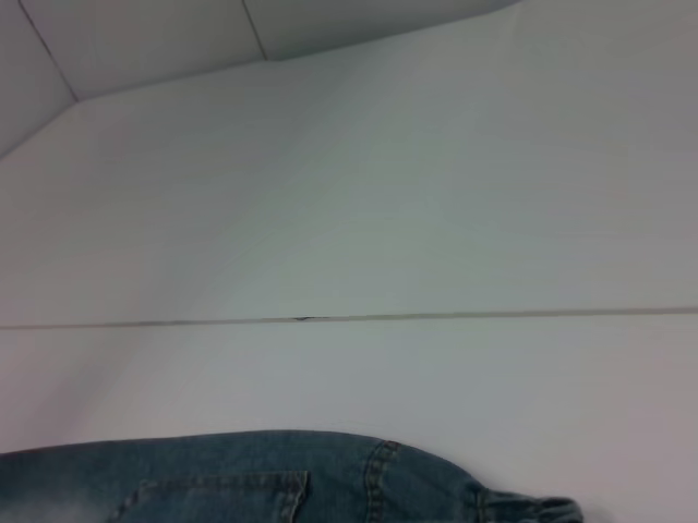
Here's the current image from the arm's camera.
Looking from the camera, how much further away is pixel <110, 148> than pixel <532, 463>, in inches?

23.7 inches

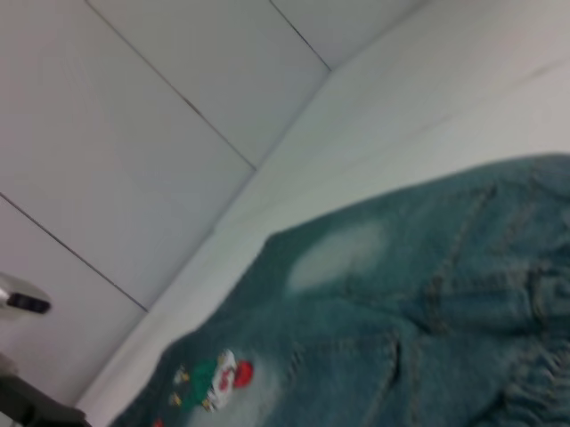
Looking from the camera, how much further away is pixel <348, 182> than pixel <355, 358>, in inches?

13.1 inches

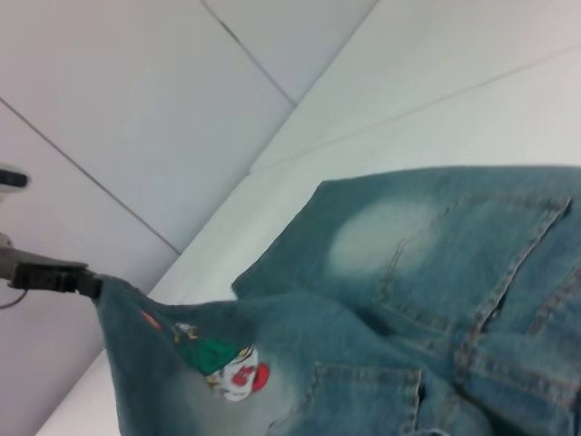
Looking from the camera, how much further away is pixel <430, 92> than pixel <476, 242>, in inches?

11.9 inches

